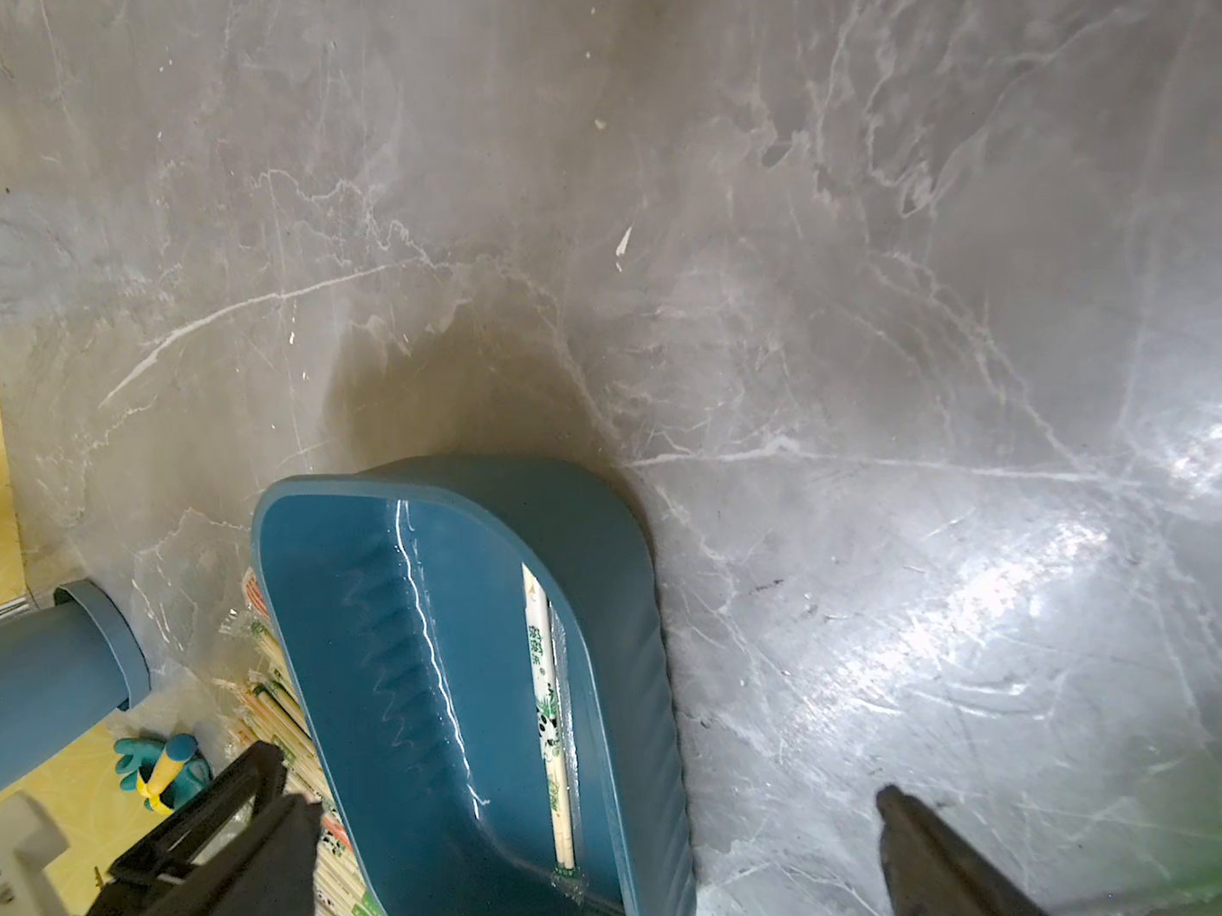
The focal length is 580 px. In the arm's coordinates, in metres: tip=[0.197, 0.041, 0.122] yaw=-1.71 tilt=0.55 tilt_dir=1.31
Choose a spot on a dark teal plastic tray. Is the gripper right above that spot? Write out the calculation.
Dark teal plastic tray: at (390, 552)
Spot straight below the gripper: (775, 527)
Offset right in the image ≈ -0.170 m
Offset up in the image ≈ -0.052 m
Image right, in the arm's axes = (cos(yaw), sin(yaw)) = (cos(-1.71), sin(-1.71)) = (-0.139, -0.990)
Image up, in the arm's axes = (-sin(yaw), cos(yaw)) = (0.990, -0.139)
Move = offset right * image right + offset up * image up = -0.170 * (-0.139, -0.990) + (-0.052) * (0.990, -0.139) = (-0.028, 0.176) m
Target = tip + move = (0.197, 0.041) + (-0.028, 0.176) = (0.169, 0.217) m
Length of the move = sqrt((-0.028)^2 + 0.176^2) = 0.178 m
Lined up (within 0.02 m)? 0.178 >= 0.02, so no
